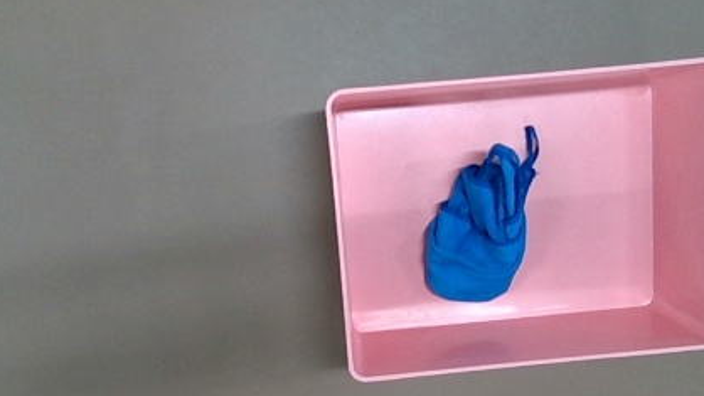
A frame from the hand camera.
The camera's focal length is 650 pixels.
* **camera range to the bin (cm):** 57.4
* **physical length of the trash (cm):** 14.1
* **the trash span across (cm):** 7.7
